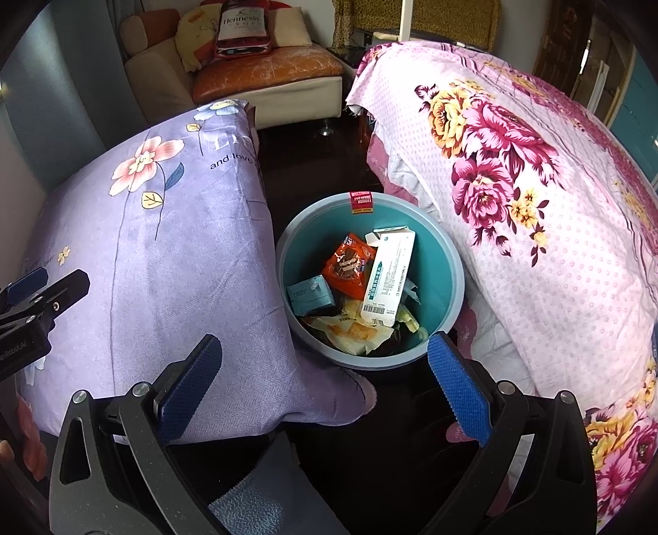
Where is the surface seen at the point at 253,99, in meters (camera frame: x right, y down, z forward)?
(-0.293, -0.671, 0.840)

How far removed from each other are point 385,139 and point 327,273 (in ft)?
1.364

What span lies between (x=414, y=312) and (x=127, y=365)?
16.01 inches

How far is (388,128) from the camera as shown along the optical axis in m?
0.521

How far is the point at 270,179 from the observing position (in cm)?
104.5

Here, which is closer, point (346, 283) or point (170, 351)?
point (170, 351)

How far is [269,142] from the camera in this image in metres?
1.170

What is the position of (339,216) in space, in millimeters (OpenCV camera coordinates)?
(20, -71, 365)

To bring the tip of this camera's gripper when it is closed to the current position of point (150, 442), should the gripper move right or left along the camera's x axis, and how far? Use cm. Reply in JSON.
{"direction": "left", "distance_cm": 4.5}

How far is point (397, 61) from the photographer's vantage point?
1.373 feet

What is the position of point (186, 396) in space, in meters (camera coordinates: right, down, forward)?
(-0.050, 0.047, 0.072)

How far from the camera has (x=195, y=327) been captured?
0.202 meters

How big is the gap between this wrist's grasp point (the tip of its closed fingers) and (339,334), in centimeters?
17.6

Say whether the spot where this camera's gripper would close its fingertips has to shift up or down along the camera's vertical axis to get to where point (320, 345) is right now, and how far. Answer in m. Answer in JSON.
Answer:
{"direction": "down", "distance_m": 0.045}

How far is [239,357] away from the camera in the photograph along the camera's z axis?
0.191 meters

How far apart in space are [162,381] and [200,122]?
19.59 inches

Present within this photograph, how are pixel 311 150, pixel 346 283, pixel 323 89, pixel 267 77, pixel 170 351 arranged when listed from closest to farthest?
1. pixel 170 351
2. pixel 346 283
3. pixel 267 77
4. pixel 323 89
5. pixel 311 150

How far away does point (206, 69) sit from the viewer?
0.840 metres

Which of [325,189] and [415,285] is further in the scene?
[325,189]

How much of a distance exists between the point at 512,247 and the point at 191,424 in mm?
419

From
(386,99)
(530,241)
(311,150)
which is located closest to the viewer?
(530,241)

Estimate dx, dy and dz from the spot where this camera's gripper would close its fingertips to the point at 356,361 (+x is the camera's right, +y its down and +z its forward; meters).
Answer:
(0.030, 0.060, 0.110)

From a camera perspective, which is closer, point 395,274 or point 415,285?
point 395,274

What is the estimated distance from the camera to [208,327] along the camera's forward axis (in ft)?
0.665

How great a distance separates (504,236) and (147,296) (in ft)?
1.490

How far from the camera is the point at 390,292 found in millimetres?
336

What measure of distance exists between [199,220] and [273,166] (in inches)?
36.01
